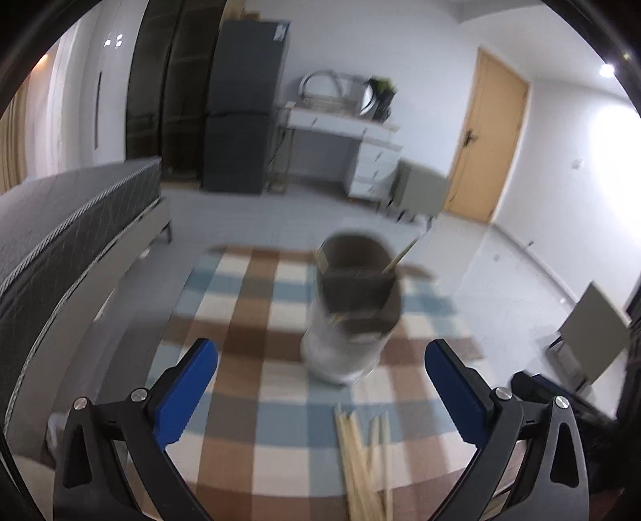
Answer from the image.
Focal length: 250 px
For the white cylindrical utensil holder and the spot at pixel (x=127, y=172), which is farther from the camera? the spot at pixel (x=127, y=172)
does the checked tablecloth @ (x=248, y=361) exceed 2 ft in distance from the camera no
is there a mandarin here no
